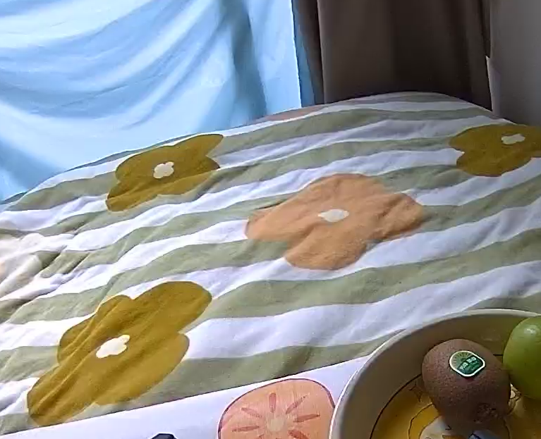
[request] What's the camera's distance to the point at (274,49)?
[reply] 154.6cm.
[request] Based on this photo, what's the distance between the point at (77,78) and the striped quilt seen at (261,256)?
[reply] 98.6cm.
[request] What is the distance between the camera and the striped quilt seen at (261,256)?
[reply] 82.0cm.
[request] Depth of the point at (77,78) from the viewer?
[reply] 146.3cm.
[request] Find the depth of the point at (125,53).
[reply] 146.4cm.
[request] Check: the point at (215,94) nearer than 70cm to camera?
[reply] Nope.
